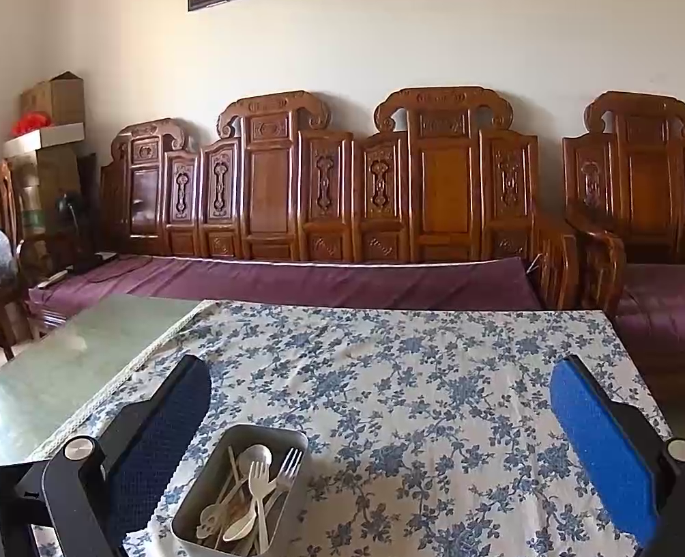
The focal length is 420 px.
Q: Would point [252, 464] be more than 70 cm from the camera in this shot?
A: No
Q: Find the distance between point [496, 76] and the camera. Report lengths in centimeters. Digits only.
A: 136.9
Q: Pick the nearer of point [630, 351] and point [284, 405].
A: point [284, 405]
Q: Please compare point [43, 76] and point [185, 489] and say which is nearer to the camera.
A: point [185, 489]
